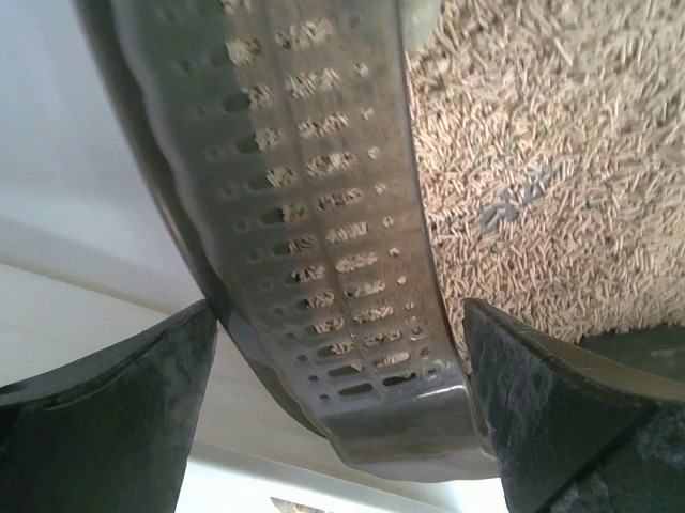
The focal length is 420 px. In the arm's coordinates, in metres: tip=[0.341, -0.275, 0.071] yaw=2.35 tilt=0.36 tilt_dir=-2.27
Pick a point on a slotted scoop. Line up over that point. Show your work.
Slotted scoop: at (375, 379)
Spot straight below the gripper: (339, 309)
Offset right in the image: about 0.012 m
Offset up in the image: about -0.013 m
Image right, in the arm's axes = (cos(yaw), sin(yaw)) = (cos(2.35), sin(2.35)) = (-0.703, 0.711)
Image up, in the arm's axes = (-sin(yaw), cos(yaw)) = (-0.711, -0.703)
Move = offset right * image right + offset up * image up = 0.012 * (-0.703, 0.711) + (-0.013) * (-0.711, -0.703) = (0.001, 0.018) m
Goal = tip + move = (0.341, -0.275) + (0.001, 0.018) = (0.342, -0.257) m
Length of the move = sqrt(0.001^2 + 0.018^2) = 0.018 m
Already lined up (within 0.02 m)? 0.018 < 0.02, so yes
